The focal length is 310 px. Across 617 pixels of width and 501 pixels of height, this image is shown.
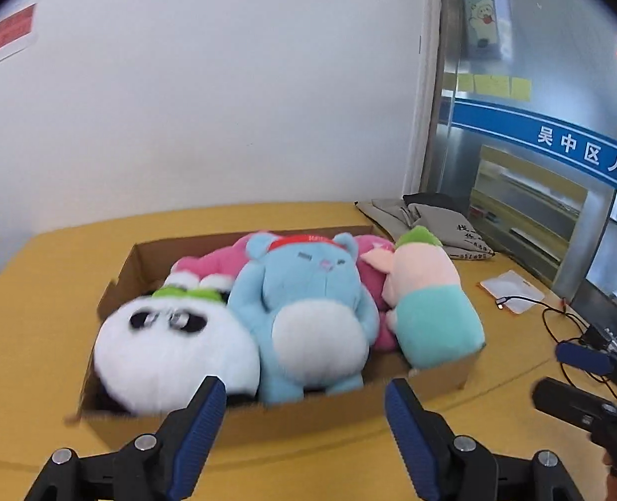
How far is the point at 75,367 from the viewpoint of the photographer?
0.977ft

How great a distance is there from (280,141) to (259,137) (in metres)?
0.06

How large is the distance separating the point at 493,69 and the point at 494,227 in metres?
0.52

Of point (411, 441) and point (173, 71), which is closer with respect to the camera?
point (411, 441)

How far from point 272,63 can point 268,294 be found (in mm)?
731

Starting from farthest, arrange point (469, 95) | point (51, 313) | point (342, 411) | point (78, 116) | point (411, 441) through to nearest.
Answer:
point (469, 95), point (78, 116), point (51, 313), point (342, 411), point (411, 441)

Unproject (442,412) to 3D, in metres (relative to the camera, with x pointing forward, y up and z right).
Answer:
(0.299, -0.186, 0.162)

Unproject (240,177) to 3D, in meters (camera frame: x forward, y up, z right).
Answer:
(0.865, 0.219, -0.197)

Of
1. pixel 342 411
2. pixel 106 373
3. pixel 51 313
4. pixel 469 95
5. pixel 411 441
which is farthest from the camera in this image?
pixel 469 95

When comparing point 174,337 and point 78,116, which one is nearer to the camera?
point 174,337

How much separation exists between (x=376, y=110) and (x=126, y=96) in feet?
2.43

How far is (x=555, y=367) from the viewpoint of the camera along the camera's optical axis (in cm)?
36.0

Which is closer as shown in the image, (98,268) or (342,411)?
(342,411)

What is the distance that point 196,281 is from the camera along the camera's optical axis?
328 millimetres

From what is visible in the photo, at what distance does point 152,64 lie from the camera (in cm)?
63.4

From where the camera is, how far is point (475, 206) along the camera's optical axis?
0.90 metres

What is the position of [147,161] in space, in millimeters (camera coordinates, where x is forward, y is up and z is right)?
(749, 267, -444)

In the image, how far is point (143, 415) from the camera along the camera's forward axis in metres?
0.18

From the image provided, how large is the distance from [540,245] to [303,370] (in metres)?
0.76

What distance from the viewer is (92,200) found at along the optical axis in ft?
2.40

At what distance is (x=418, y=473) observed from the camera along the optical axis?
0.216 ft

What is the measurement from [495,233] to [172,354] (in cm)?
92.9

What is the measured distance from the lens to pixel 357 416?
0.27 m
